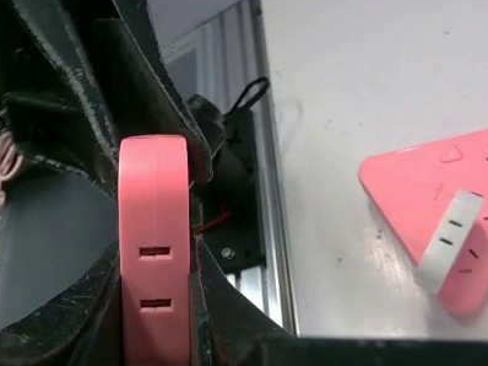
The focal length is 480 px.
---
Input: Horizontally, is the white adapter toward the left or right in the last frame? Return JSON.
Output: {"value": "right"}
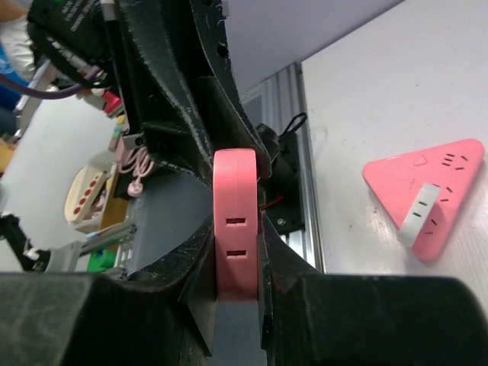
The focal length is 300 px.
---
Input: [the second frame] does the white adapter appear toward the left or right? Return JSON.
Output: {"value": "right"}
